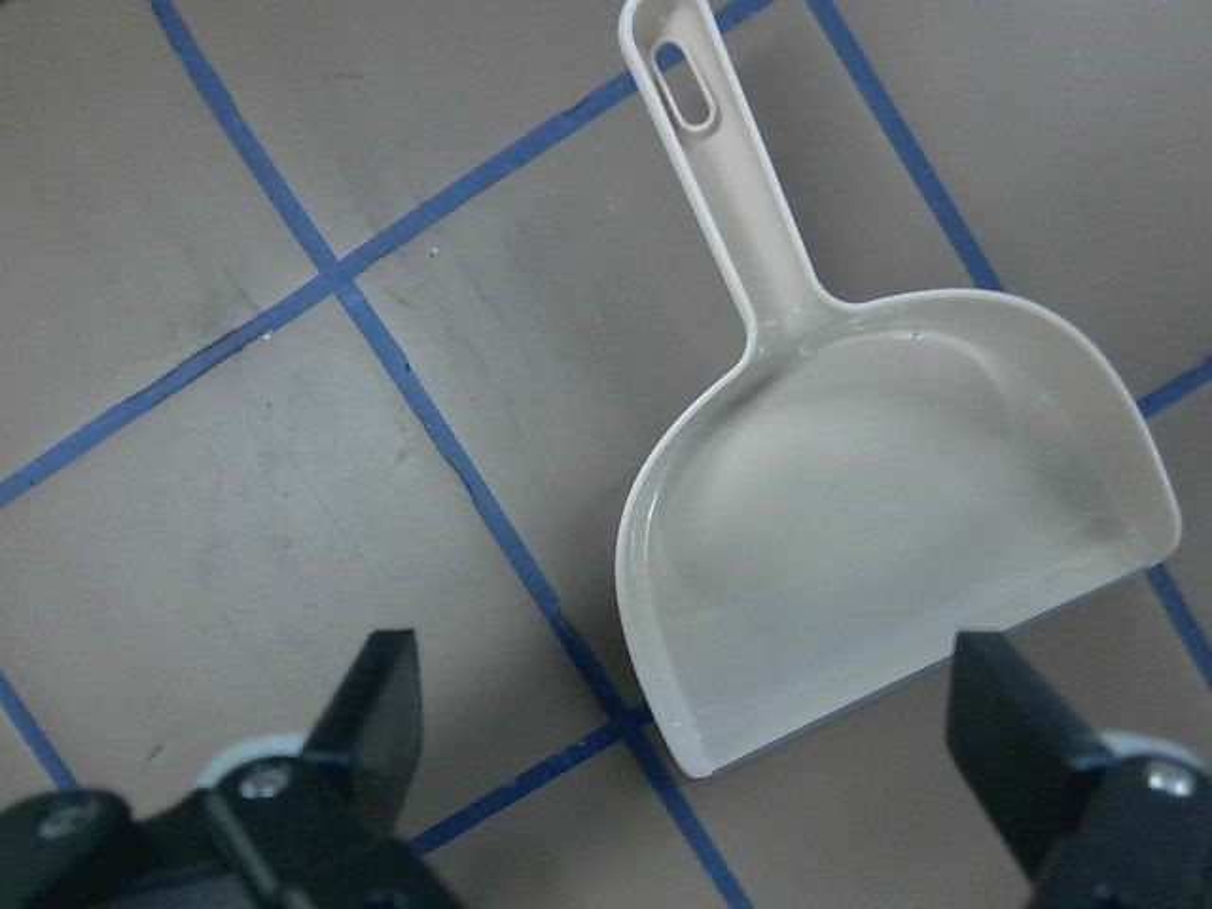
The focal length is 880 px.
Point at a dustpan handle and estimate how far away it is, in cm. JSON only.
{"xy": [701, 114], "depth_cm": 38.2}
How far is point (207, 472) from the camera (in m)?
0.396
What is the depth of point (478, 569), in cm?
39.7
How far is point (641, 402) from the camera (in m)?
0.394
